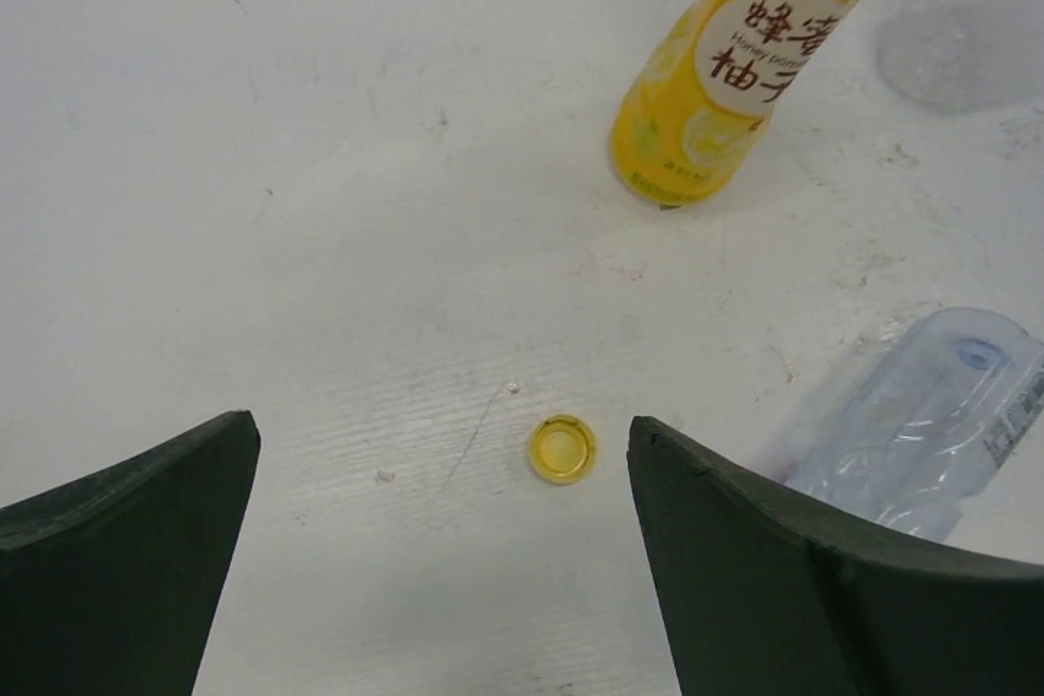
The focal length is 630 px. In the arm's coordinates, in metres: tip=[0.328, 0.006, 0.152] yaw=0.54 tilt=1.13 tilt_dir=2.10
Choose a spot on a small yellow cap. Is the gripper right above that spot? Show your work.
Small yellow cap: at (561, 441)
Where the gripper would land: (449, 469)
Error right in the image ≈ 0.052 m
Error up in the image ≈ 0.013 m
Image right, in the arm's axes = (cos(yaw), sin(yaw)) = (cos(0.54), sin(0.54)) = (0.858, 0.514)
Image up, in the arm's axes = (-sin(yaw), cos(yaw)) = (-0.514, 0.858)
Move = error right · image right + error up · image up = 0.052 · (0.858, 0.514) + 0.013 · (-0.514, 0.858) = (0.038, 0.038) m
Target = tip + move = (0.328, 0.006) + (0.038, 0.038) = (0.366, 0.044) m
Distance to move = √(0.038² + 0.038²) = 0.054 m
Lined up (within 0.02 m)? 0.054 ≥ 0.02, so no
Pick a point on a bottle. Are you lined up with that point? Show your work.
Bottle: at (740, 44)
Where the gripper would land: (449, 469)
Error right in the image ≈ 0.098 m
Error up in the image ≈ 0.132 m
Image right, in the arm's axes = (cos(yaw), sin(yaw)) = (cos(0.54), sin(0.54)) = (0.858, 0.514)
Image up, in the arm's axes = (-sin(yaw), cos(yaw)) = (-0.514, 0.858)
Move = error right · image right + error up · image up = 0.098 · (0.858, 0.514) + 0.132 · (-0.514, 0.858) = (0.016, 0.164) m
Target = tip + move = (0.328, 0.006) + (0.016, 0.164) = (0.344, 0.170) m
Distance to move = √(0.016² + 0.164²) = 0.165 m
Lined up (within 0.02 m)? 0.165 ≥ 0.02, so no
